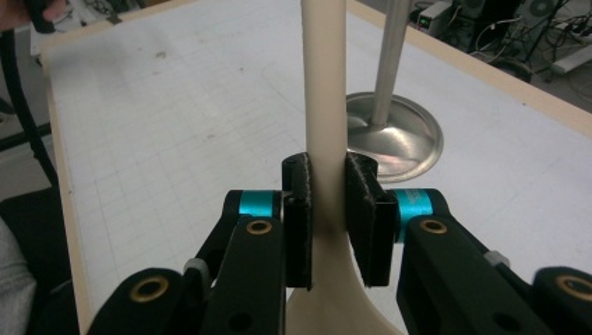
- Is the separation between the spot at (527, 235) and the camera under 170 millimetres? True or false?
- False
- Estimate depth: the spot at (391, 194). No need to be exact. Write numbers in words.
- Seventy-seven millimetres
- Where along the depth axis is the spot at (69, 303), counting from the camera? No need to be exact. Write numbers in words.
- Three hundred fifty-four millimetres
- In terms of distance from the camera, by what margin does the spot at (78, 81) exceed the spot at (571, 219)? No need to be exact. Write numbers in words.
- Two hundred seven millimetres
